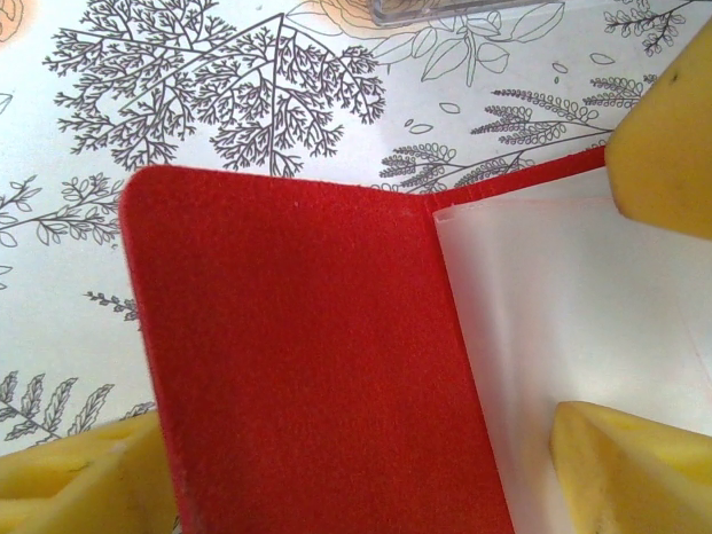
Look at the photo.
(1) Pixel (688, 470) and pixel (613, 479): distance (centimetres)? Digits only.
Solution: 1.1
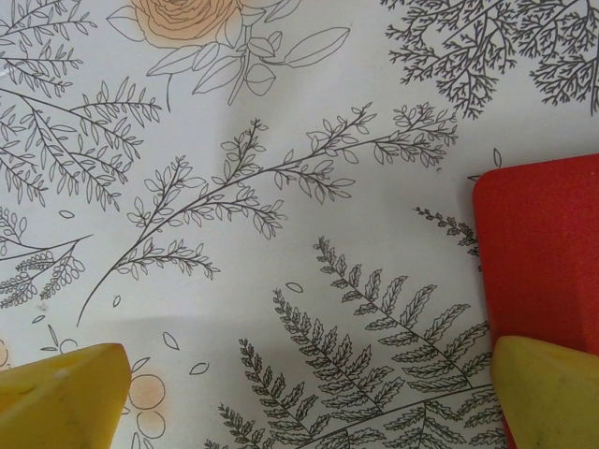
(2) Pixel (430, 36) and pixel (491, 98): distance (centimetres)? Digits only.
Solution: 2.4
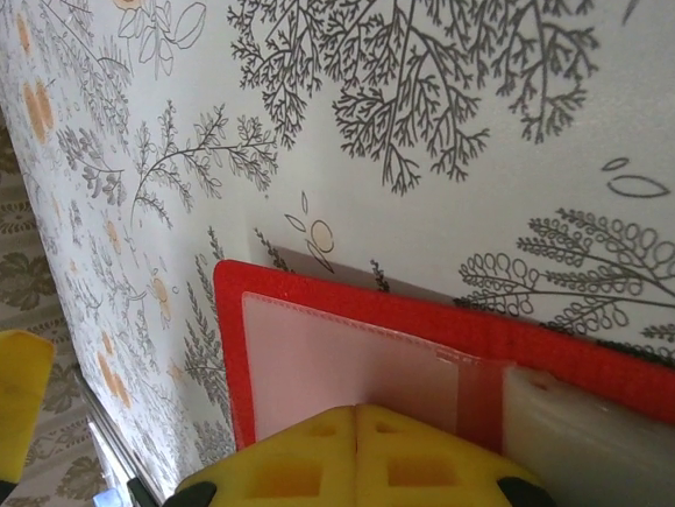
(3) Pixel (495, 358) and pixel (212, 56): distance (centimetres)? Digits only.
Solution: 9.7
